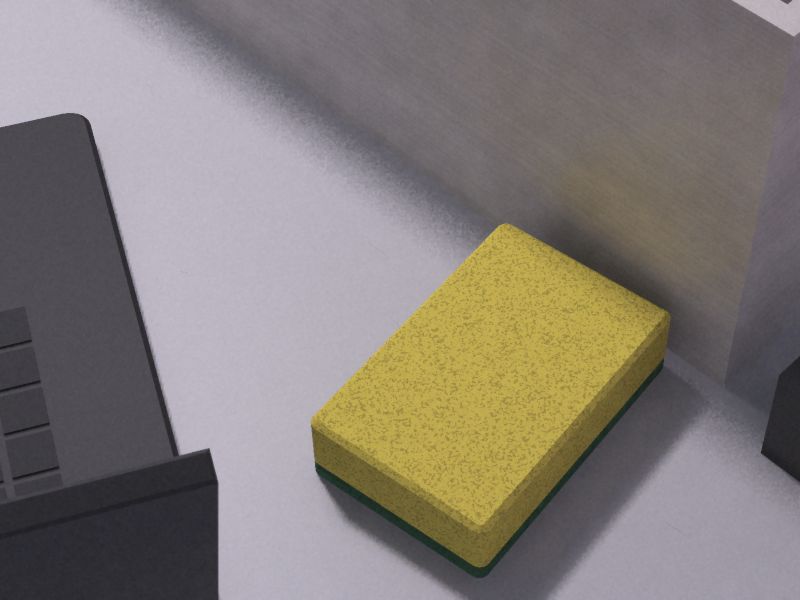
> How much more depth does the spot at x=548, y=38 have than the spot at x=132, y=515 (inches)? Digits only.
8.1
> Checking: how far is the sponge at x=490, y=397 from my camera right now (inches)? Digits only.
24.2
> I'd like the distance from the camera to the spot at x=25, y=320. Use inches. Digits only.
26.1
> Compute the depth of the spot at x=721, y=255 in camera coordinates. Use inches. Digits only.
23.9
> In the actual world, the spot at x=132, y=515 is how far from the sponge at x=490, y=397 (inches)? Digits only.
9.1
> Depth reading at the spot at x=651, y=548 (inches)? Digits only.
24.1
